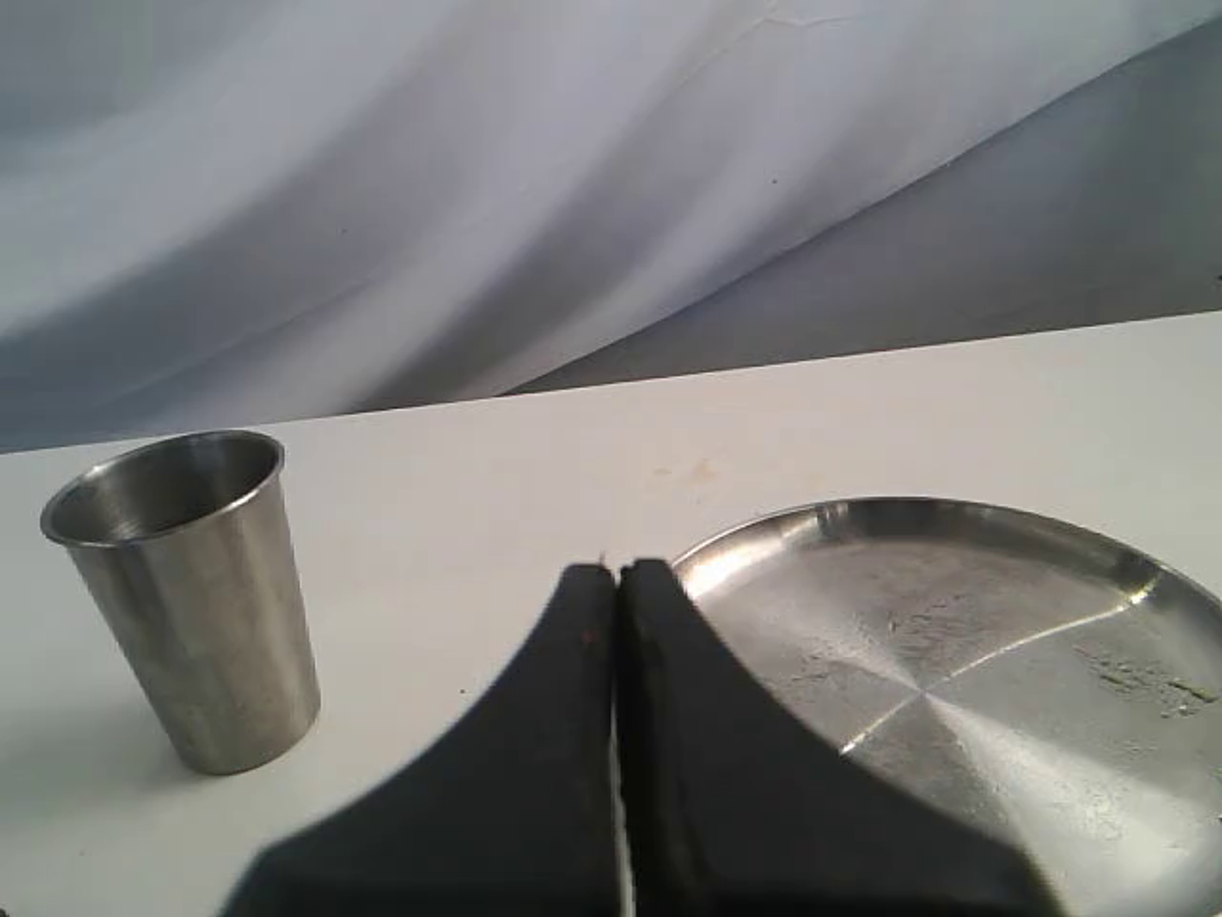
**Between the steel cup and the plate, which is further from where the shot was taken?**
The plate.

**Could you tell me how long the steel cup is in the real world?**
13.5 centimetres.

